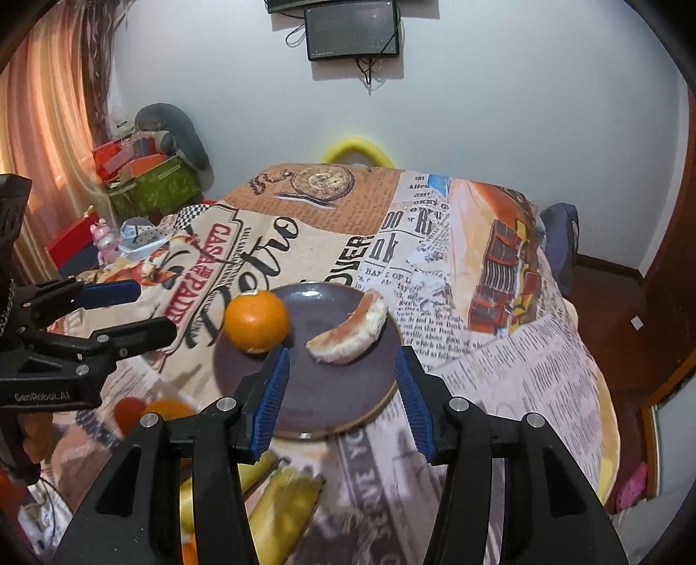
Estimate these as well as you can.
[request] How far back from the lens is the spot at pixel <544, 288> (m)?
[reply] about 0.32 m
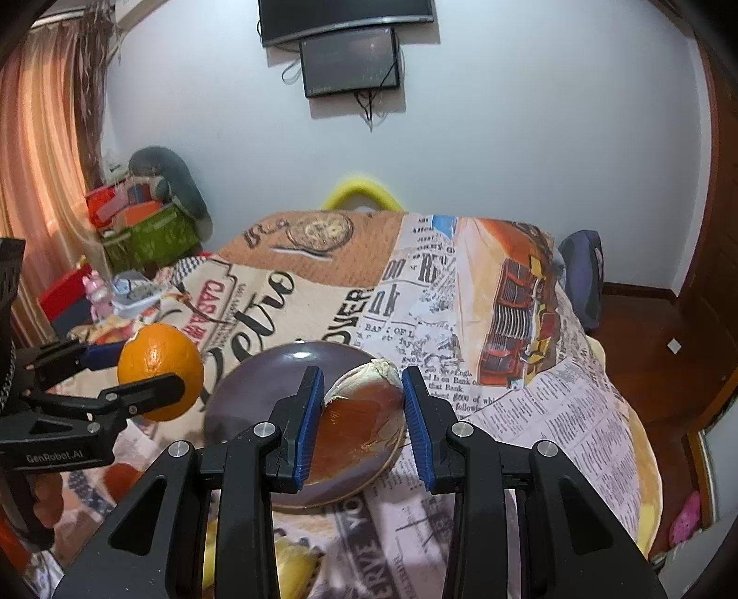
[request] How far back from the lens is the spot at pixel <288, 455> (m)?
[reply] about 0.07 m
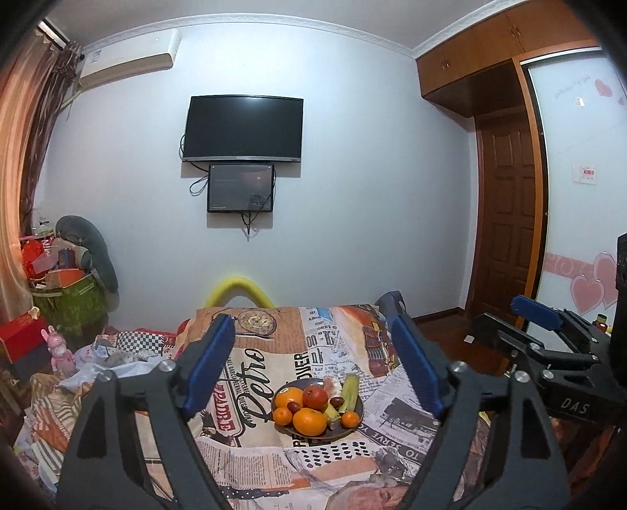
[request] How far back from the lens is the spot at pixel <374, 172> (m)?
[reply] about 1.62 m
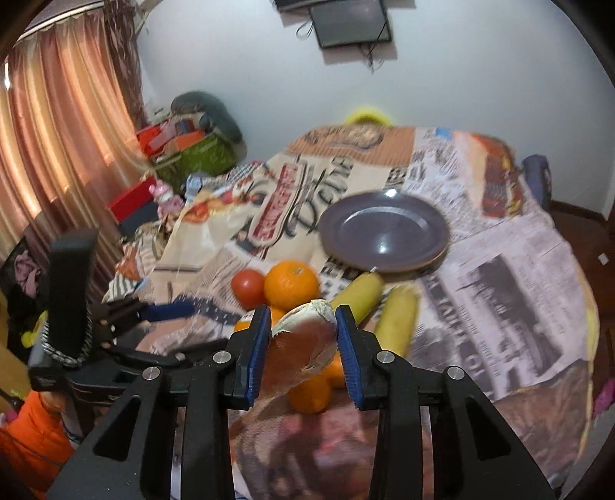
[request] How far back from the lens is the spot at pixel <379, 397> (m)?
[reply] about 0.06 m
